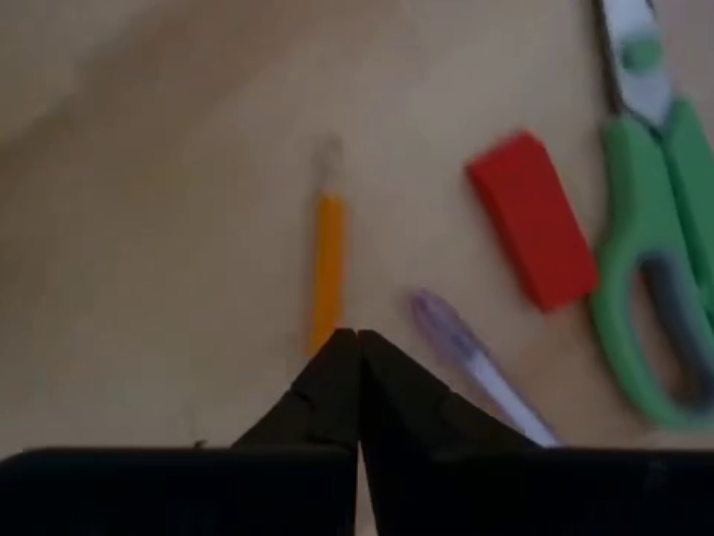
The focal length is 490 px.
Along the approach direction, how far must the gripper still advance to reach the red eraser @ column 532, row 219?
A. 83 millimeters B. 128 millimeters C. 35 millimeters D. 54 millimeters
C
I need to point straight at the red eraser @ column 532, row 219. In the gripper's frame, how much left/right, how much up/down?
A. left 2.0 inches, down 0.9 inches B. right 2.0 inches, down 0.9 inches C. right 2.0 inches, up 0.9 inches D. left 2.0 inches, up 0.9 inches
C
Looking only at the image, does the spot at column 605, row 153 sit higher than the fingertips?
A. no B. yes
B
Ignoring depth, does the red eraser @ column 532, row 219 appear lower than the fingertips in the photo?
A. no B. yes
A
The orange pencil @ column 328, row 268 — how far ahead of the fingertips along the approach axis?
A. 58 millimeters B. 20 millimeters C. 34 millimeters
B
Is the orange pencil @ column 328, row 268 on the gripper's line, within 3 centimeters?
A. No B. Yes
B
